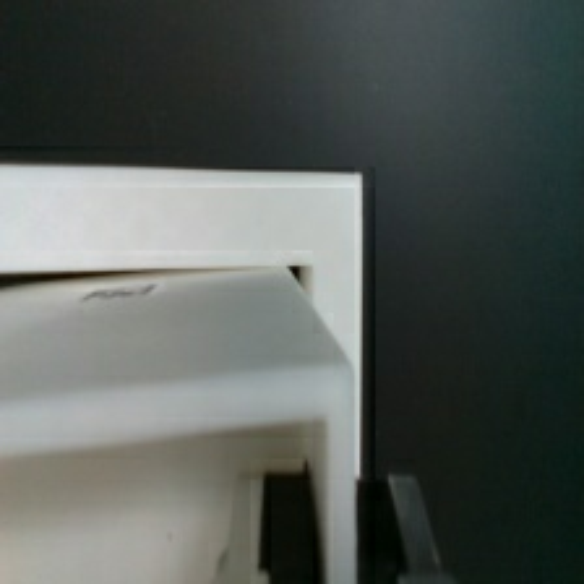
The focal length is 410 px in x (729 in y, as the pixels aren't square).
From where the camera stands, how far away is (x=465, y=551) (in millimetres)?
214

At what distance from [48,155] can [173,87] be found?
52 mm

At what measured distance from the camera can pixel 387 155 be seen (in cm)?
19.5

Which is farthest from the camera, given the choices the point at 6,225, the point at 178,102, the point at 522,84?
the point at 522,84

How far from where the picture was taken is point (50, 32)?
0.165m

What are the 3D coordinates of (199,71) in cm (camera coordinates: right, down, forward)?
(-4.1, -5.2, 17.7)

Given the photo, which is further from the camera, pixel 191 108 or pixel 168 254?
pixel 191 108

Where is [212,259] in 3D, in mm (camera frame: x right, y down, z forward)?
(-31, -6, 151)

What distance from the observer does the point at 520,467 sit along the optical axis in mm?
217

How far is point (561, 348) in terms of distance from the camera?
219 mm

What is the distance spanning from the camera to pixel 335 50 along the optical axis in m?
0.187

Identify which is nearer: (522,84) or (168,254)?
(168,254)

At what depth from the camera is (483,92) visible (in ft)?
0.665

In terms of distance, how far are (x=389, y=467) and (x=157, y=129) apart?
0.458ft

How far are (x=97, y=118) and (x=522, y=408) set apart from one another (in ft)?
0.715

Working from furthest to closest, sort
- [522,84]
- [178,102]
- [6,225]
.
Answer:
[522,84] > [178,102] > [6,225]

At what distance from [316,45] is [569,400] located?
17.1cm

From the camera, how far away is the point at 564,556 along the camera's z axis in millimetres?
226

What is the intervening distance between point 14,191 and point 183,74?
6.8 cm

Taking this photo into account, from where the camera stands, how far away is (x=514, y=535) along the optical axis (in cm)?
21.9

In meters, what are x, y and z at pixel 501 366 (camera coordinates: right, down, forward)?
(0.106, 0.023, 0.212)
